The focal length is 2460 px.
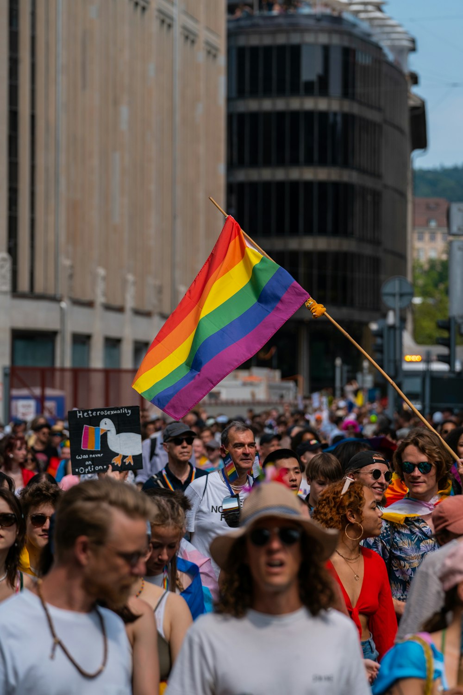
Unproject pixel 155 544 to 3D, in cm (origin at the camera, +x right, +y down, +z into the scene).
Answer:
(-31, 80, 1005)

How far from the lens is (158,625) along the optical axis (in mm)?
8969

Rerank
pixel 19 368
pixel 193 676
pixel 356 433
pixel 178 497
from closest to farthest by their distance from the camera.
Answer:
pixel 193 676
pixel 178 497
pixel 356 433
pixel 19 368

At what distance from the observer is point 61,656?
277 inches

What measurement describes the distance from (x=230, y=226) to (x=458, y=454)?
2.45 meters

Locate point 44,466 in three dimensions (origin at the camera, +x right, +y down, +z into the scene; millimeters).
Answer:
(-2266, 1440, 29844)

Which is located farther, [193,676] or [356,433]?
[356,433]

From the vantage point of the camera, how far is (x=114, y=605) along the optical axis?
7230 mm

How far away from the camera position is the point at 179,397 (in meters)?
17.9

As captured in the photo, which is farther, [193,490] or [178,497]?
[193,490]

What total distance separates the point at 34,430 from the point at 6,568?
2405cm

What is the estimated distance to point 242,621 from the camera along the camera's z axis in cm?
700

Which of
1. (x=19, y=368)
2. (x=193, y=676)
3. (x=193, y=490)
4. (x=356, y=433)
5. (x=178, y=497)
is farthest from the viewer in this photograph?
(x=19, y=368)

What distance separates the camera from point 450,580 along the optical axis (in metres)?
7.56

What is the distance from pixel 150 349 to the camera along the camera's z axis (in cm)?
1823

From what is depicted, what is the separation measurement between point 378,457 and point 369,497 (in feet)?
9.90

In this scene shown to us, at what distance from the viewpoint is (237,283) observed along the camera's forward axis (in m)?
18.4

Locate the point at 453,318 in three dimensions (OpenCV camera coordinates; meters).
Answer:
(3.24, -0.42, 35.84)

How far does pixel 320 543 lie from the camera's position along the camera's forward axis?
286 inches

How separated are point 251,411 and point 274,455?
49261 mm

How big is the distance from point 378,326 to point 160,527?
94.0 feet

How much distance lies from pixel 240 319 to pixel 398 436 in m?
10.4
